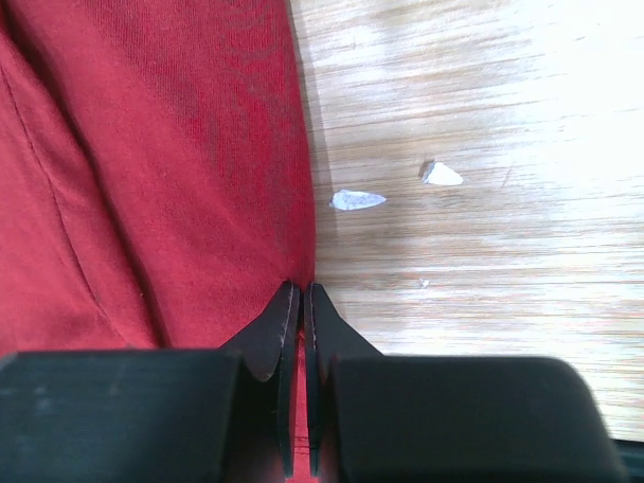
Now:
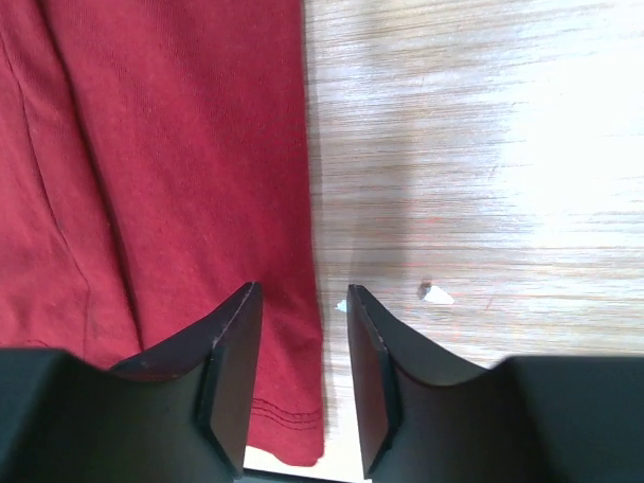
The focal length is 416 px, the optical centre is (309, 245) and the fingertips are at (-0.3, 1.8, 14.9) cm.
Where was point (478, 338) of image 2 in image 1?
[495, 225]
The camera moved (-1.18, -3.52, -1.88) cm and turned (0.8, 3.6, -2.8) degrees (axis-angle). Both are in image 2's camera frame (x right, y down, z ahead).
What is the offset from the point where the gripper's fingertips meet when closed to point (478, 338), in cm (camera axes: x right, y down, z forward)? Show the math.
Match in image 1: (495, 225)
Lens distortion: small
Without the rotation = (495, 225) rotated by (-0.8, -3.6, 2.8) degrees = (465, 239)
Disparity in y = 239 - 338 = -99 px
Pixels from centre = 239 - 245 = -6 px
Depth = (focal length × move down - pixels from centre × move ahead) / disparity = (416 × (-3.52) - (-6) × (-1.88)) / (-99) = (-1464.32 - 11.28) / (-99) = -1475.6 / (-99) = 14.9 cm
Right of the camera = (x - centre x) × depth / focal length = (478 - 309) × 14.9 / 416 = 6.1 cm
Down from the camera = (y - centre y) × depth / focal length = (338 - 245) × 14.9 / 416 = 3.3 cm
From the fingertips = (right, down, depth) - fingertips = (6.1, 3.3, 14.9) - (-0.3, 1.8, 14.9) = (6.4, 1.5, 0.0) cm
Would the fingertips close on that exact spot? no
